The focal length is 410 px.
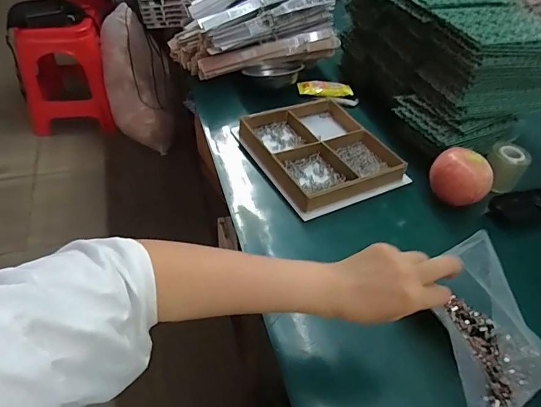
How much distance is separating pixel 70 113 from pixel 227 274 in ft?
5.32

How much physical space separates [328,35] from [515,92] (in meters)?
0.39

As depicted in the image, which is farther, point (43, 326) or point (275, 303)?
point (275, 303)

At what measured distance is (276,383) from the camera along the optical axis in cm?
105.0

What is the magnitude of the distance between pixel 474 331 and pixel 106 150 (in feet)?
5.14

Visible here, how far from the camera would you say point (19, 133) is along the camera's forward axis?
1.76 meters

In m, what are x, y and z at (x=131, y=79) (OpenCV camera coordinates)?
(-0.549, -0.486, 1.630)

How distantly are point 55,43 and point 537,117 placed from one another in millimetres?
1584

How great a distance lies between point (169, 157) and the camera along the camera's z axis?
1682 millimetres

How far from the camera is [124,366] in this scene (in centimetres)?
33.2

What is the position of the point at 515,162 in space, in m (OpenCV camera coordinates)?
(0.391, -0.066, 0.660)

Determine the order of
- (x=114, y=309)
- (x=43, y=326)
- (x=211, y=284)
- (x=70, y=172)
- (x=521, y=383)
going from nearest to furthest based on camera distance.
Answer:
1. (x=43, y=326)
2. (x=114, y=309)
3. (x=211, y=284)
4. (x=521, y=383)
5. (x=70, y=172)

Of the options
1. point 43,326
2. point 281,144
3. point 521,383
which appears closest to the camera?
point 43,326

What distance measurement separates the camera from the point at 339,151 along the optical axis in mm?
725

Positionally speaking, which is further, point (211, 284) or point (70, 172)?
point (70, 172)

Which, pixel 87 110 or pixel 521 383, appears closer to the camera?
pixel 521 383

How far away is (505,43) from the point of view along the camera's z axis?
0.61 meters

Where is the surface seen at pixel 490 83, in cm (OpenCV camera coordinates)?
(34.6, -18.9, 65.0)

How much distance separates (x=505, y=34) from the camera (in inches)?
24.59

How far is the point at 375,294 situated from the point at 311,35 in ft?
2.22

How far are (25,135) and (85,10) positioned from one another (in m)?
0.58

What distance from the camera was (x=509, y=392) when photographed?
42.7 centimetres

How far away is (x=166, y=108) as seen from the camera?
166.0cm
